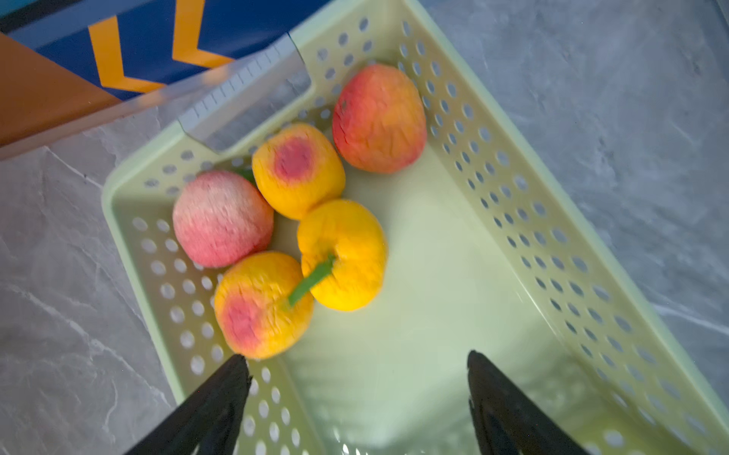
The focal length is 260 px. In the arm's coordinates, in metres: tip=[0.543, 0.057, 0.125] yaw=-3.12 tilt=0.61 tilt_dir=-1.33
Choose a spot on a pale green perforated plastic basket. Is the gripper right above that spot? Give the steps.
Pale green perforated plastic basket: pixel (507, 281)
Going straight down, the gripper lands at: (378, 312)
Gap right in the image: about 0.095 m
Gap up in the image: about 0.023 m
Image right, in the arm's axes = (cos(yaw), sin(yaw)) = (cos(-3.12), sin(-3.12)) = (-1.000, -0.022)
Image up, in the arm's axes = (-sin(yaw), cos(yaw)) = (0.022, -1.000)
Move = gap right * image right + gap up * image up = 0.095 * (-1.000, -0.022) + 0.023 * (0.022, -1.000) = (-0.094, -0.025) m
New position = tip + move = (0.543, 0.057) + (-0.094, -0.025) = (0.449, 0.032) m
Length of the move = sqrt((-0.094)^2 + (-0.025)^2) = 0.097 m
Lined up (within 0.02 m)? 0.097 >= 0.02, so no
